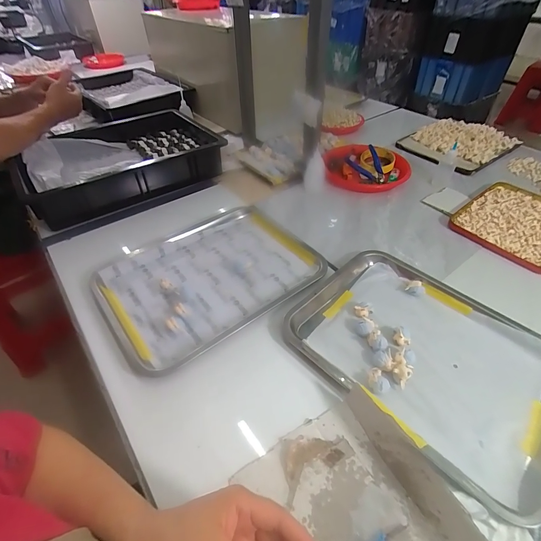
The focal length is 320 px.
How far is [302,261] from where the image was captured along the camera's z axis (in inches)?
22.97

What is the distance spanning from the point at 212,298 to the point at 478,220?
577 millimetres

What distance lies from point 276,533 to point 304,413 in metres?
0.157

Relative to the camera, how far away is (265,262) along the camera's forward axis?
0.591 meters

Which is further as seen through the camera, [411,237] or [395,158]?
[395,158]

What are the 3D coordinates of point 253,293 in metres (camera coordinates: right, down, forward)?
(-0.028, 0.038, 0.538)

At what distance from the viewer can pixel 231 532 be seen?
23.4cm

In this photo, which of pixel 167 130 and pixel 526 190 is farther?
pixel 167 130

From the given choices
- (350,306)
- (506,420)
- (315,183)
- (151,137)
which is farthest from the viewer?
(151,137)

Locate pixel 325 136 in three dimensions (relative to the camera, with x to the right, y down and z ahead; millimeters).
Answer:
(161, -390, 921)

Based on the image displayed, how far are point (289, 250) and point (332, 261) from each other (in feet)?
0.279

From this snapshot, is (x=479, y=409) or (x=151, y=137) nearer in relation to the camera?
(x=479, y=409)

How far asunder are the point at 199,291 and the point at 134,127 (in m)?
0.590

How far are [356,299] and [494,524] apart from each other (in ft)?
0.999

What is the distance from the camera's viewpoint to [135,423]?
0.389 metres

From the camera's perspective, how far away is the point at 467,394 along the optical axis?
0.415 metres

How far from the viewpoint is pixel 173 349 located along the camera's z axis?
0.463 meters

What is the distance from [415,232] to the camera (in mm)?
657

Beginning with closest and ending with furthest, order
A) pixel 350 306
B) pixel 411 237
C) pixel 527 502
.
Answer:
pixel 527 502 < pixel 350 306 < pixel 411 237

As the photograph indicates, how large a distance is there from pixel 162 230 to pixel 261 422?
468 millimetres

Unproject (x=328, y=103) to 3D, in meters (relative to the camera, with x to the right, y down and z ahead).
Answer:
(0.210, -0.601, 1.138)

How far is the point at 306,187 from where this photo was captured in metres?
0.759

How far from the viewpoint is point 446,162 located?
79.9 centimetres
